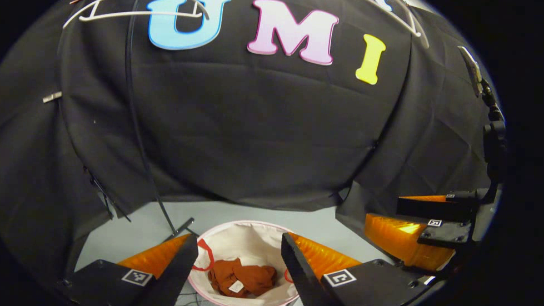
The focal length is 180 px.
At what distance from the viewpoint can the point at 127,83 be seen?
0.363 metres

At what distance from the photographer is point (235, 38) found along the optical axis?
505mm

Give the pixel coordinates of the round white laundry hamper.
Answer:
(246, 236)

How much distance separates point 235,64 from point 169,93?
0.284 metres

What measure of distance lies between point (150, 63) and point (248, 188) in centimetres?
86.1

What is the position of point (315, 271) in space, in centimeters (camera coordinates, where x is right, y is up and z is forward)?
(3.2, -8.4, 8.7)

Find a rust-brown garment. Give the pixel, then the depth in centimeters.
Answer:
(240,279), 46.7 centimeters

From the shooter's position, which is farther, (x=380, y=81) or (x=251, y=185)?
(x=251, y=185)

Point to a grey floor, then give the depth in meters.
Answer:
[129,231], 0.756 meters

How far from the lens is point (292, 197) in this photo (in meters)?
1.104

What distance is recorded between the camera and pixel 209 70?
555mm

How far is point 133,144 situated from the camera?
26.45 inches

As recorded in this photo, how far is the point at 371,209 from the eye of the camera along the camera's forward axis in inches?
39.76

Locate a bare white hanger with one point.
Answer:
(140, 5)

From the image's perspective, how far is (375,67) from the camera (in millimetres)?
649

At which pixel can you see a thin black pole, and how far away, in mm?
(134,117), 440 mm

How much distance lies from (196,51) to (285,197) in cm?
100.9

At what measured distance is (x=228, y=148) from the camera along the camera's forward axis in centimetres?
77.9

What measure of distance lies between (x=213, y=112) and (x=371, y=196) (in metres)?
1.090

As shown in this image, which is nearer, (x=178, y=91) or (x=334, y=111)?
(x=178, y=91)

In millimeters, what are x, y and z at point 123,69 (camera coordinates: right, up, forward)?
(-572, 398, 447)

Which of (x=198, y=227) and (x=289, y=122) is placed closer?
(x=289, y=122)
